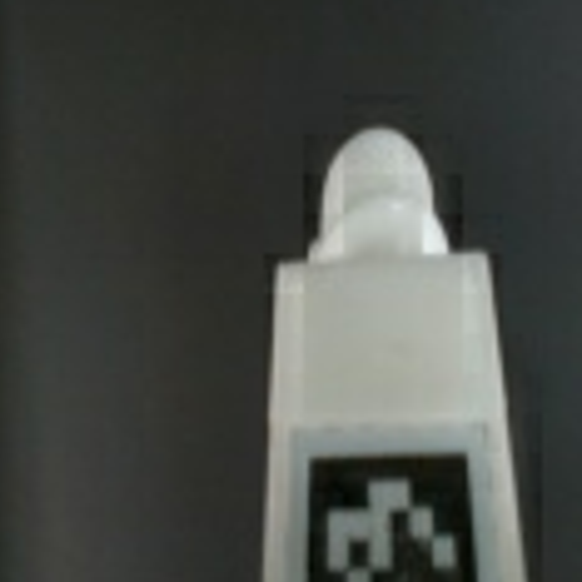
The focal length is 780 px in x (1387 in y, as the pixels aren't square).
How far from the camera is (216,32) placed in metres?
0.20

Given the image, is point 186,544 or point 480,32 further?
point 186,544

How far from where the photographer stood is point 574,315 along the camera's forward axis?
0.676ft

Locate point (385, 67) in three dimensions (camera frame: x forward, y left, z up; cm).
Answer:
(20.2, -2.4, 3.2)

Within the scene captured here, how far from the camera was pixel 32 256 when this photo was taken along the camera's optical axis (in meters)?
0.22

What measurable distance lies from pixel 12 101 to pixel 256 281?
6.7 cm

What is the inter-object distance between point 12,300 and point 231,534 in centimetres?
6.9

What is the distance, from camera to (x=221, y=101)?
207mm

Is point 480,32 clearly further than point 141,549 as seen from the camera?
No

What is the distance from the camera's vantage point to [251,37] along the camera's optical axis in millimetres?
204

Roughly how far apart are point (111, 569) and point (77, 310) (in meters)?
0.04

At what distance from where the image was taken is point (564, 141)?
0.20m

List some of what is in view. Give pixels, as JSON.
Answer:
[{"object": "upright chair leg", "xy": [385, 465]}]

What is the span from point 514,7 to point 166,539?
0.12m

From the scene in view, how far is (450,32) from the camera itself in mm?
199

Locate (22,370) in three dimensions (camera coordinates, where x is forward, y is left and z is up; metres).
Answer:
(0.221, 0.073, -0.012)

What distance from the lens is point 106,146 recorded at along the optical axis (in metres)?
0.21
